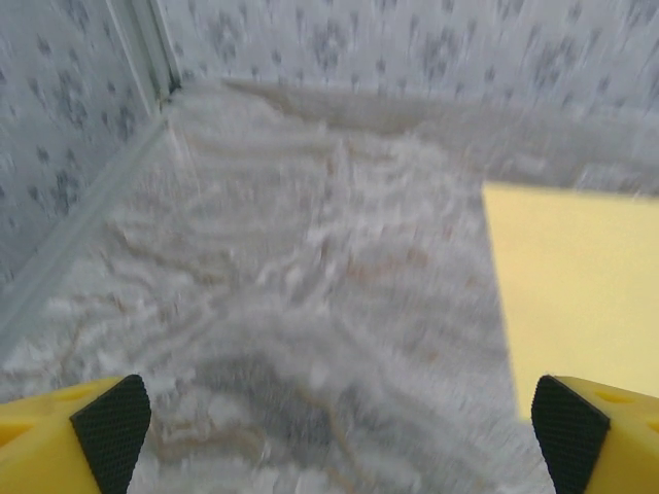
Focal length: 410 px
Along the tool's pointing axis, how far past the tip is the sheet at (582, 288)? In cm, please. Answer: The forward distance from the fingertips along the gripper's pointing direction to the sheet at (582, 288) is 16 cm.
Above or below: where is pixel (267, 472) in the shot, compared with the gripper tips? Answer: In the shot, pixel (267, 472) is below the gripper tips.
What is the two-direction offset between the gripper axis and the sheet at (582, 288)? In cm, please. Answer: The alignment correction needed for the sheet at (582, 288) in the tool frame is 16 cm right and 7 cm down.
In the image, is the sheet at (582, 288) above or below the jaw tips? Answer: The sheet at (582, 288) appears above the jaw tips in the image.
